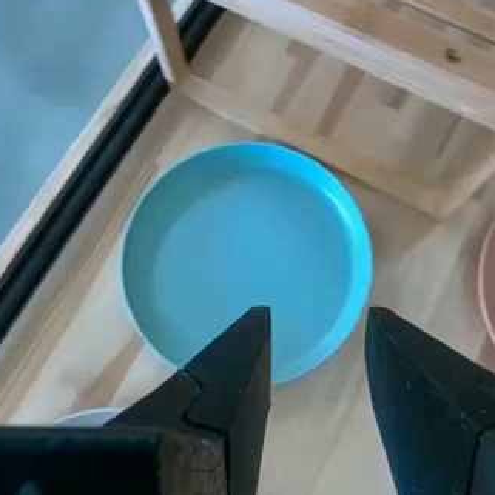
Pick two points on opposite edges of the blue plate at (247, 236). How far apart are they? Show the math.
True span ≈ 18.8 cm
Edges: (124, 239), (371, 280)
Span in the image = √((371 − 124)² + (280 − 239)²) = 250 px
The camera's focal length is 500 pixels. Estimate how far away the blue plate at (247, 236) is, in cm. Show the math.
Depth = focal length × true span ÷ span in the image = 500 × 18.8 ÷ 250 = 37.6 cm
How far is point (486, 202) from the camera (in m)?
0.406
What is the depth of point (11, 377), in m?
0.366
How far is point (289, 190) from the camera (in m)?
0.406
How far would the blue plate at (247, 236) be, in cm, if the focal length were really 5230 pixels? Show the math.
Depth = focal length × true span ÷ span in the image = 5230 × 18.8 ÷ 250 = 393.3 cm
